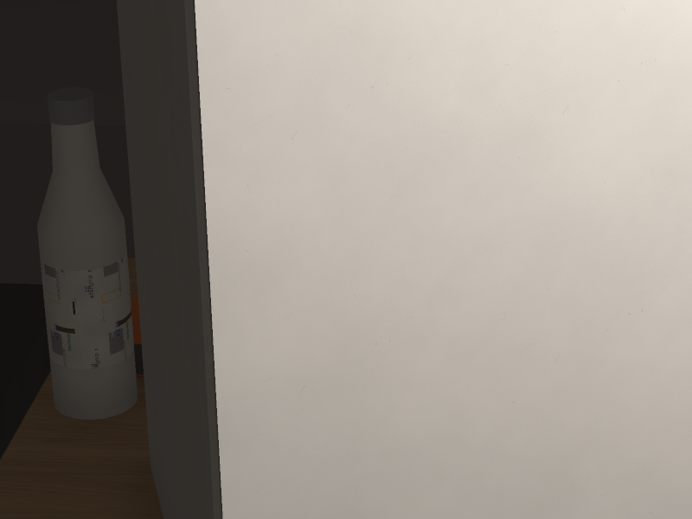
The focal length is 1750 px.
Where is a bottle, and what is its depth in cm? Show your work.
Position in the image: (85, 271)
Endpoints: (68, 87), (98, 418)
Size in pixels = sqrt((98 - 68)**2 + (418 - 87)**2) = 332 px
Actual size ~ 23.6 cm
Distance from the camera = focal length * actual size / size in pixels = 1750 * 23.6 / 332 = 124.4 cm
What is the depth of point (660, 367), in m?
0.84
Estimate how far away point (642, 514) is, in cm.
87.5
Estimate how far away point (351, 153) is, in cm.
76.5
